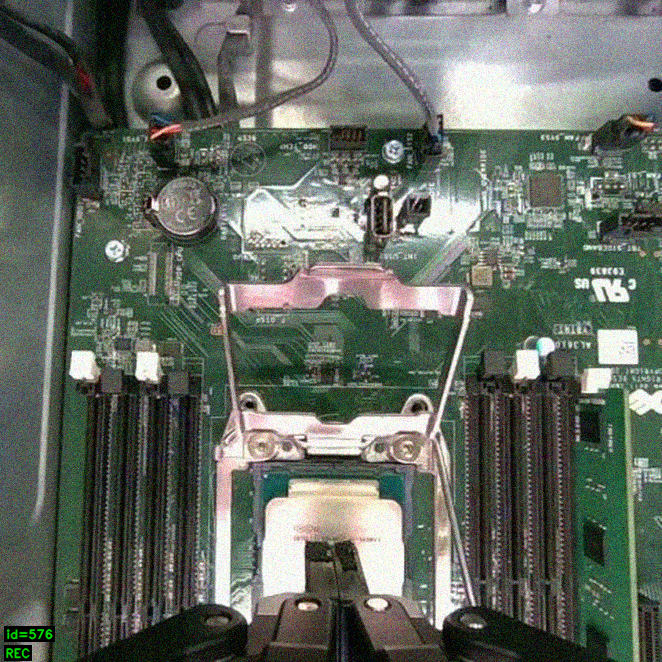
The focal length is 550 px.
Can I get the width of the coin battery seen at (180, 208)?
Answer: approx. 2.2 cm
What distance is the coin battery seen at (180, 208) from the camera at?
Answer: approx. 18.1 cm
